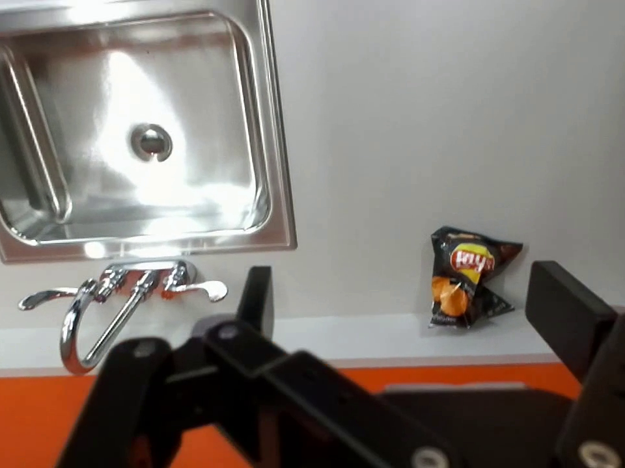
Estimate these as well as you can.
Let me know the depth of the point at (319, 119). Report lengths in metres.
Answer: 0.64
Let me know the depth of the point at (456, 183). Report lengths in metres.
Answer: 0.66
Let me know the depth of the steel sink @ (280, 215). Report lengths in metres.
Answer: 0.70
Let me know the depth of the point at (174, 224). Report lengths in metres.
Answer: 0.77
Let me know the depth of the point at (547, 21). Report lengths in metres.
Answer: 0.57
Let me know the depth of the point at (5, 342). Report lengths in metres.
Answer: 0.79
